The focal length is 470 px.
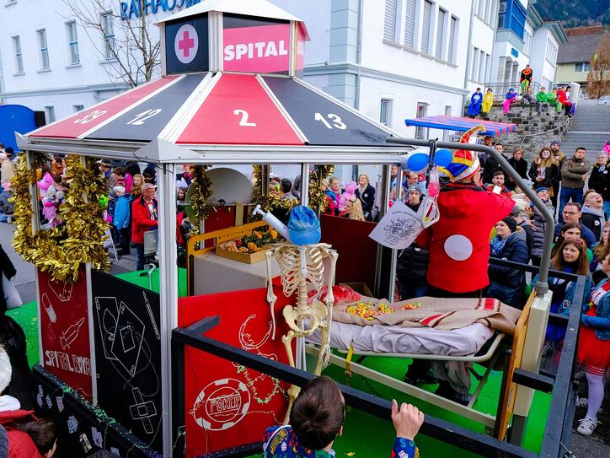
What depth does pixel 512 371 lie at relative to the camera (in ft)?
10.6

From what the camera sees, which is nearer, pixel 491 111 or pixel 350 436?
pixel 350 436

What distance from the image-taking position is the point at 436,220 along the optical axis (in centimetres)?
395

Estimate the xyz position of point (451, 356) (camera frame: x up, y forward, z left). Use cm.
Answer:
(-95, 360, -109)

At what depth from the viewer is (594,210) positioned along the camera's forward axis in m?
7.05

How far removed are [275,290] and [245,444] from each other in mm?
1238

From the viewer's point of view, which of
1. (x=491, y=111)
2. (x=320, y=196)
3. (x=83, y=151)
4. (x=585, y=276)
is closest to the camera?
(x=83, y=151)

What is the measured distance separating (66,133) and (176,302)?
1664mm

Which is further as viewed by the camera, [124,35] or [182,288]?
[124,35]

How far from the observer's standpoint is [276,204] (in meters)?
6.38

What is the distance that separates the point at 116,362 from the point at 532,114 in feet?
72.4

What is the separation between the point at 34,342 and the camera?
225 inches

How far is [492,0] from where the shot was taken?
22074mm

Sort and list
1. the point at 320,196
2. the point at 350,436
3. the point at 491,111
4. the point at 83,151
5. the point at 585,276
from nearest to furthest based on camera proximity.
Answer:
the point at 83,151 → the point at 350,436 → the point at 585,276 → the point at 320,196 → the point at 491,111

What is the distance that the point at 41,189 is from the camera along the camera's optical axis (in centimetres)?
1122

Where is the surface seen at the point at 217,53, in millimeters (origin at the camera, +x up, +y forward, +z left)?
(1540, 4093, 771)

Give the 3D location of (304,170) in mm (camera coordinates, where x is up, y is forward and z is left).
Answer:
(592, 4802, 12)

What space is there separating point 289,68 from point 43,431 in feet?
11.7

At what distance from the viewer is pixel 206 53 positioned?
414 centimetres

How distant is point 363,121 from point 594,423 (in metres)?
3.45

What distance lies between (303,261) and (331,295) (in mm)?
433

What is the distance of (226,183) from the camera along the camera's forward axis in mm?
6200

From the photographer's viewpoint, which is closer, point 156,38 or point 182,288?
point 182,288
